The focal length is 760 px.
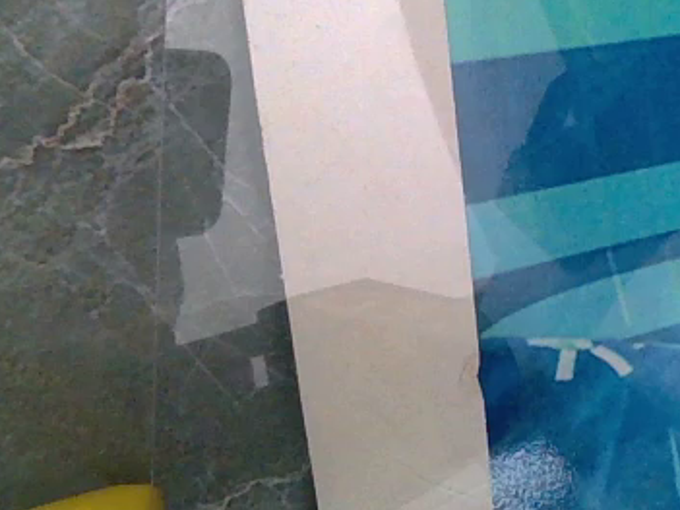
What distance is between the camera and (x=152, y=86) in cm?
9.2

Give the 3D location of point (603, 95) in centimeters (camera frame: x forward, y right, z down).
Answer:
(10.4, 3.7, -2.3)

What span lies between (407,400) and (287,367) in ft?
0.056

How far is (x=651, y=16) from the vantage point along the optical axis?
10.4cm

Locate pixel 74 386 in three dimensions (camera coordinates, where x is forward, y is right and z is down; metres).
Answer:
(0.096, -0.031, 0.016)

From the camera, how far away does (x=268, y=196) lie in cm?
9.7

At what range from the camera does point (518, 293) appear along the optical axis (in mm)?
106

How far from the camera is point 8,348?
0.093 meters

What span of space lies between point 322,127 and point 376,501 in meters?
0.051

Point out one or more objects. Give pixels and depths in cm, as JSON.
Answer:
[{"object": "cream mat", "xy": [351, 249], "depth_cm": 9.9}]

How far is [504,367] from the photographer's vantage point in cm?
10.7

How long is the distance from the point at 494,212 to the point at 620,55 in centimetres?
2.9

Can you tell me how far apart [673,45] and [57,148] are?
8.4cm

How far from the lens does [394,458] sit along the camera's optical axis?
105mm

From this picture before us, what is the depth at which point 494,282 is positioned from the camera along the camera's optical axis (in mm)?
105
